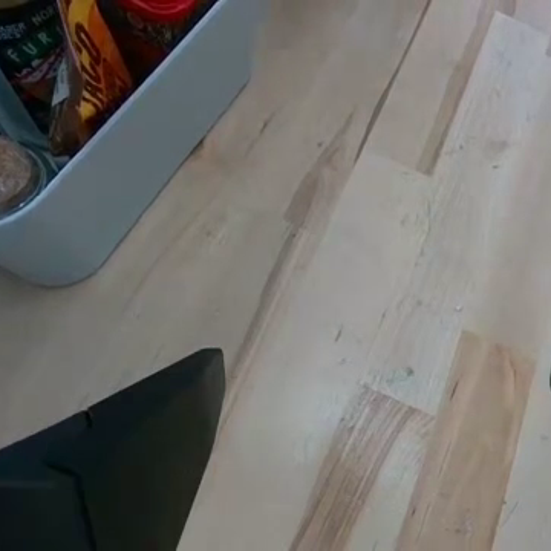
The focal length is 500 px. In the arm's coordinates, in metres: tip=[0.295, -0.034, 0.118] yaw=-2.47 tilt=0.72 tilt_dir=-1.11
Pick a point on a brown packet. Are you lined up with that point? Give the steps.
Brown packet: pixel (94, 84)
Going straight down, the gripper lands at: (316, 418)
Gap right in the image ≈ -0.096 m
Gap up in the image ≈ 0.112 m
Image right, in the arm's axes = (cos(yaw), sin(yaw)) = (cos(-2.47), sin(-2.47)) = (-0.783, -0.622)
Image up, in the arm's axes = (-sin(yaw), cos(yaw)) = (0.622, -0.783)
Move = gap right · image right + gap up · image up = -0.096 · (-0.783, -0.622) + 0.112 · (0.622, -0.783) = (0.145, -0.028) m
Goal = tip + move = (0.295, -0.034) + (0.145, -0.028) = (0.440, -0.062) m
Length of the move = √(0.145² + (-0.028)²) = 0.148 m
Lined up (within 0.02 m)? 0.148 ≥ 0.02, so no
